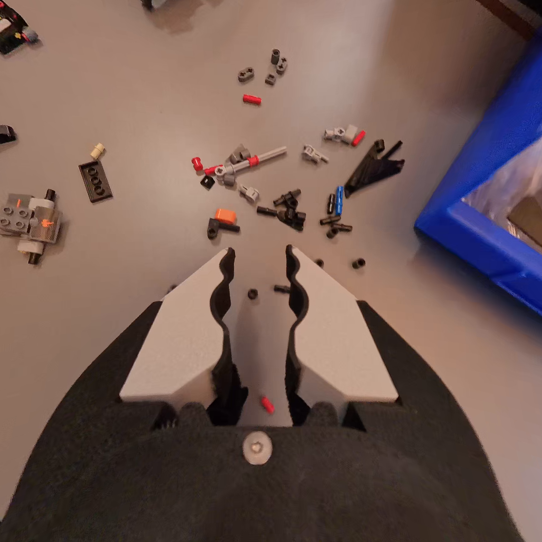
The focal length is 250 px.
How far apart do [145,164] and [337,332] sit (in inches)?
7.83

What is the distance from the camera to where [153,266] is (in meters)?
0.184

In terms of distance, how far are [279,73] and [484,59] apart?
0.204m

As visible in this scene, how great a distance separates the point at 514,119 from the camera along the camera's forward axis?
0.153 meters

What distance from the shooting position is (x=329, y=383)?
0.216 feet

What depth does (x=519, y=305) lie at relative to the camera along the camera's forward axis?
0.212m

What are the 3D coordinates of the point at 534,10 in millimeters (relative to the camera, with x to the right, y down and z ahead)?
(269, -267, 276)

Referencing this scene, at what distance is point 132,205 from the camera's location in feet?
0.626

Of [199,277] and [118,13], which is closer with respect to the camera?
[199,277]

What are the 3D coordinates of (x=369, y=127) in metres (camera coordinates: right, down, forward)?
(0.085, -0.126, 0.229)

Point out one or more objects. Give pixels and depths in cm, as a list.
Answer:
- red pin (266, 405): 17.1 cm
- blue bin (486, 201): 18.3 cm
- black bush (252, 293): 18.7 cm

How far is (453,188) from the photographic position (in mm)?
171

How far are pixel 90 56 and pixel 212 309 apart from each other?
0.878ft

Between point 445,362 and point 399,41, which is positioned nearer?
point 445,362

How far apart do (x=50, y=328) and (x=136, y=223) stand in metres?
0.094

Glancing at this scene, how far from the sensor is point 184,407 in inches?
2.26

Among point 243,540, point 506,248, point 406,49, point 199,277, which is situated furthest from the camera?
point 406,49

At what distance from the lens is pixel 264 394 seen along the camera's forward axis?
17.6cm
